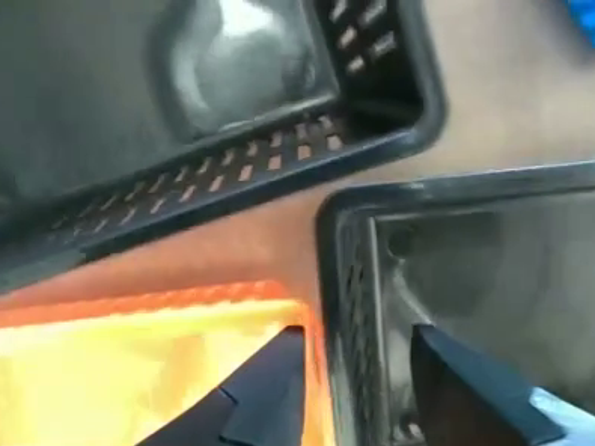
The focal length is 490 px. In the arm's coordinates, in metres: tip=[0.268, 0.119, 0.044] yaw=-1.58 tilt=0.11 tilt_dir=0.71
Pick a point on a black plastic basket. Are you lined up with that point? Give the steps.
Black plastic basket: at (568, 287)
Where the gripper would land: (370, 289)
Error right in the image ≈ 0.067 m
Error up in the image ≈ -0.001 m
Image right, in the arm's axes = (cos(yaw), sin(yaw)) = (cos(-1.58), sin(-1.58)) = (-0.009, -1.000)
Image up, in the arm's axes = (-sin(yaw), cos(yaw)) = (1.000, -0.009)
Move = error right × image right + error up × image up = 0.067 × (-0.009, -1.000) + (-0.001) × (1.000, -0.009) = (-0.002, -0.067) m
New position = tip + move = (0.268, 0.119) + (-0.002, -0.067) = (0.266, 0.052) m
Length of the move = √((-0.002)² + (-0.067)²) = 0.067 m
Lined up (within 0.02 m)? 0.067 ≥ 0.02, so no
